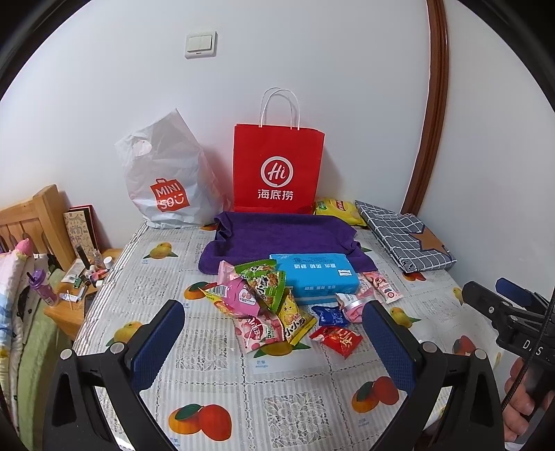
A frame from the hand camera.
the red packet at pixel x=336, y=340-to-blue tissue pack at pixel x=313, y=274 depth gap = 7.6 cm
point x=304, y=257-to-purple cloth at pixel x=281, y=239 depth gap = 15.0 cm
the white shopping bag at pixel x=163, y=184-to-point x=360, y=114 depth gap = 8.4 cm
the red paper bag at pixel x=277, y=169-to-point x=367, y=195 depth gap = 19.6 cm
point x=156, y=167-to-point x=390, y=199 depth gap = 33.4 cm
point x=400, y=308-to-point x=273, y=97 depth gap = 13.3 cm
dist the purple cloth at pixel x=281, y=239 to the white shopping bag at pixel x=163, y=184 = 33.5 cm
